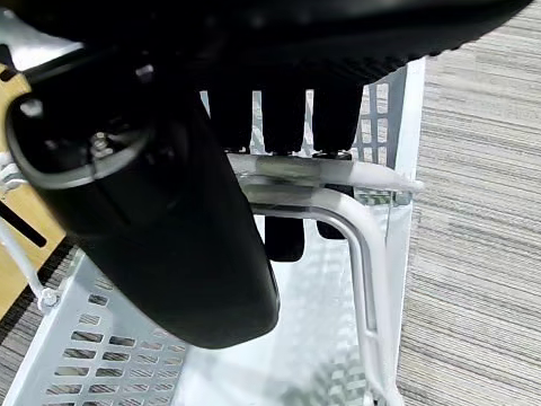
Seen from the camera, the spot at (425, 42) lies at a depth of 2.4 in.
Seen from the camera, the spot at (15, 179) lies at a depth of 6.3 in.
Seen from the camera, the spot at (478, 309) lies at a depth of 23.1 in.
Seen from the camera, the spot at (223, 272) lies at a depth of 2.7 in.
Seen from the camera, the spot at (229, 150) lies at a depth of 4.7 in.
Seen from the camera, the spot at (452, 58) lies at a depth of 39.6 in.
